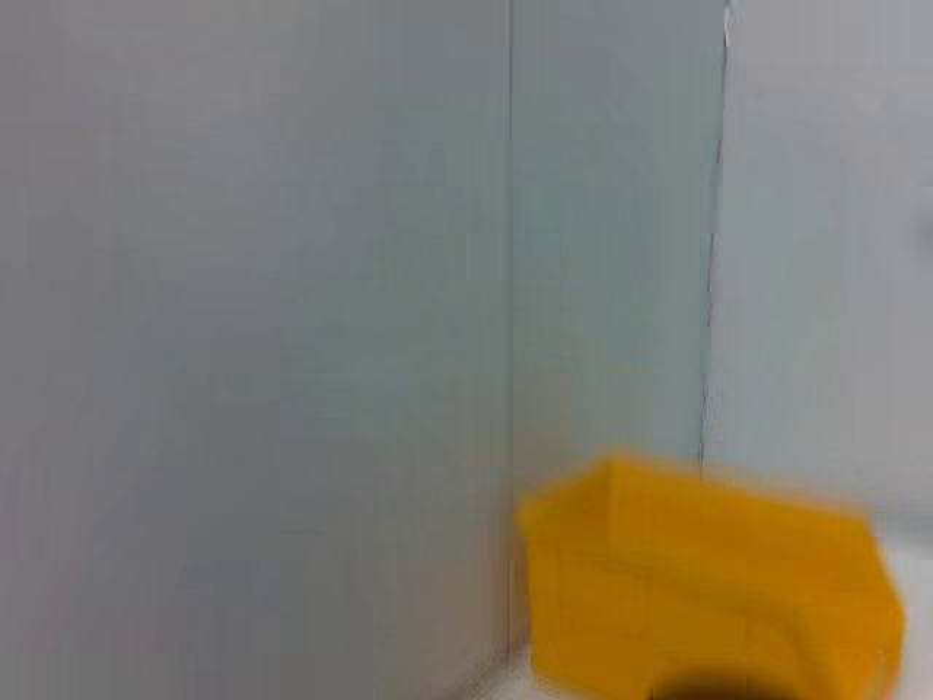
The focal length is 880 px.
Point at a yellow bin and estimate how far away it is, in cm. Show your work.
Location: (713, 598)
Opposite edges: (528, 578), (891, 578)
Span in the image = 891 - 528 = 363 px
True span ≈ 23.7 cm
Depth = focal length × true span / span in the image = 880 × 23.7 / 363 = 57.5 cm
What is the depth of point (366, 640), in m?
0.512
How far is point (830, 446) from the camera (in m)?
0.902
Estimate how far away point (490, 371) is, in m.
0.587
